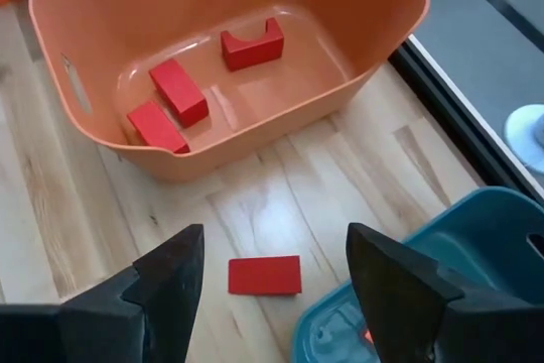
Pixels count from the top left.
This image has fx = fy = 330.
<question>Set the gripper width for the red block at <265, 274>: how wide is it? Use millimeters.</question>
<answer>Roughly 32 mm.</answer>
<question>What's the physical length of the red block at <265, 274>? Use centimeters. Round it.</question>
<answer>Roughly 6 cm.</answer>
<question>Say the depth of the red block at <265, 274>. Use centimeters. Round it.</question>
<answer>Roughly 28 cm.</answer>
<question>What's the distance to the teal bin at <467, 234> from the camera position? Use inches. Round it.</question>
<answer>Roughly 11 in.</answer>
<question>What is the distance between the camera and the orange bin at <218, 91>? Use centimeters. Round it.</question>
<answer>Roughly 35 cm.</answer>
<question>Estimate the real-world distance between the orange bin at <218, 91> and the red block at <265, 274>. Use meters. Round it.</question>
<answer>Roughly 0.19 m.</answer>
